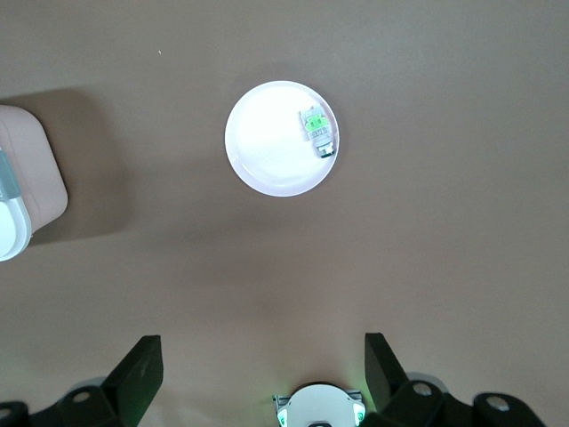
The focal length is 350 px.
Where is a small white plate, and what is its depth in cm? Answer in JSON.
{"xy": [273, 155], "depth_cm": 57.4}
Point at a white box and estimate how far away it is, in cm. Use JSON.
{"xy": [32, 189], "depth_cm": 51.3}
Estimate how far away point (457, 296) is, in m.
0.646
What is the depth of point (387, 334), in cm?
67.7
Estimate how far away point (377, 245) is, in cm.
62.0
